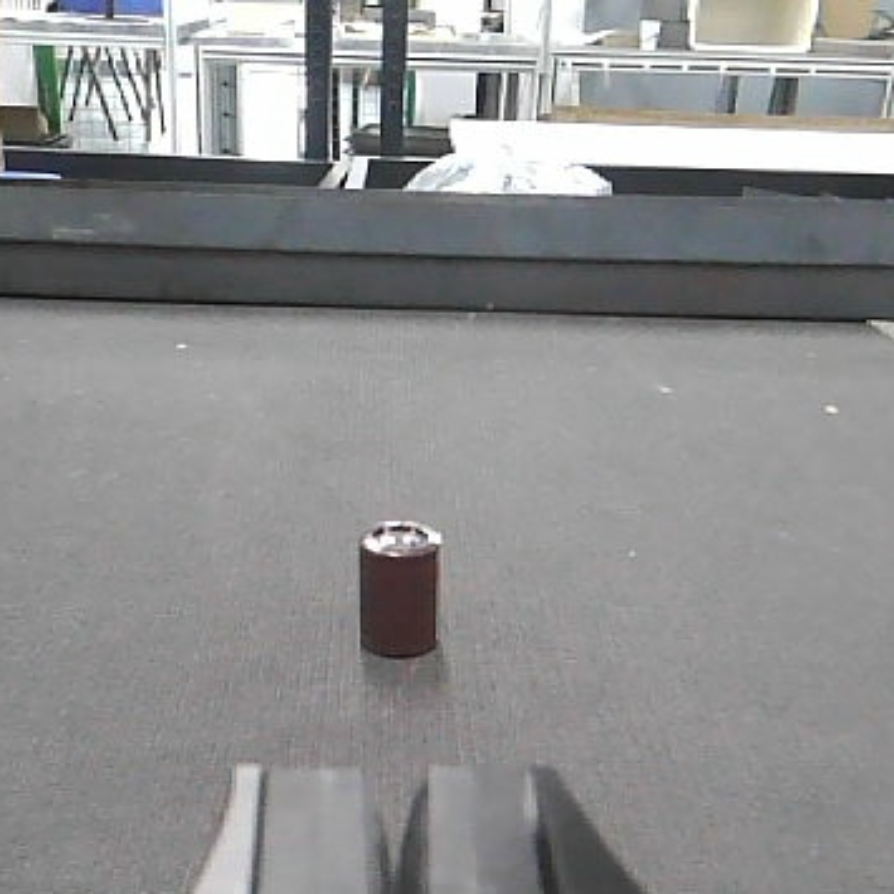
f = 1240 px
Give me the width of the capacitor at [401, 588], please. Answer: 28 millimetres
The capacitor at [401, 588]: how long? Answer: 49 millimetres
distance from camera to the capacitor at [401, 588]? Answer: 435 millimetres
